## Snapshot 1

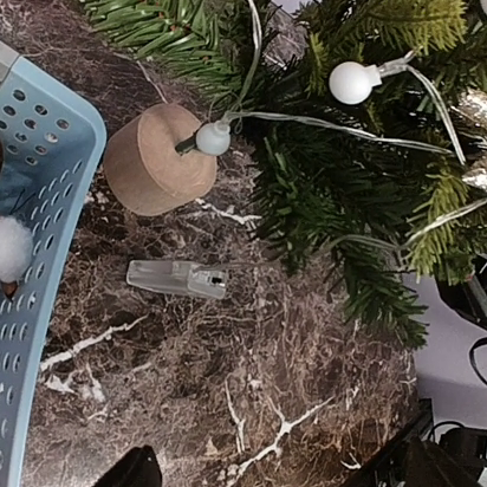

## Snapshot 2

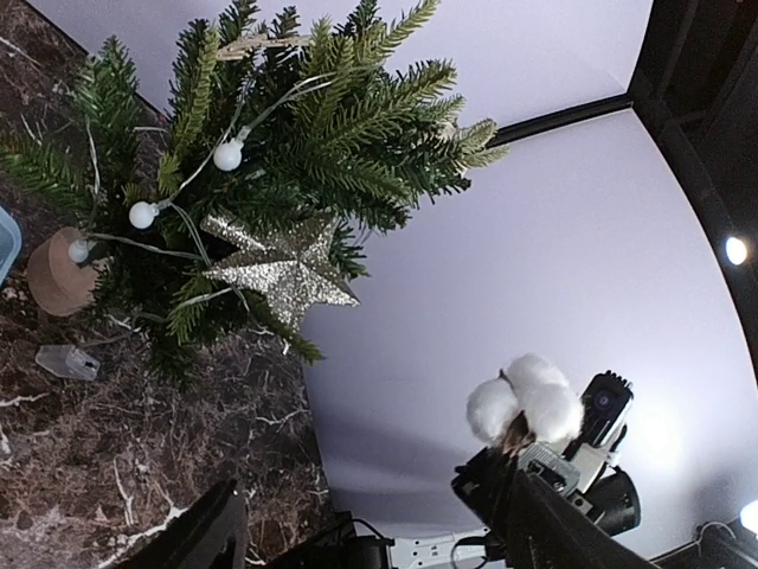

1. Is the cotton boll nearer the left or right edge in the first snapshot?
left
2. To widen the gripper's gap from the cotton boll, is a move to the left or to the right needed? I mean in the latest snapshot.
left
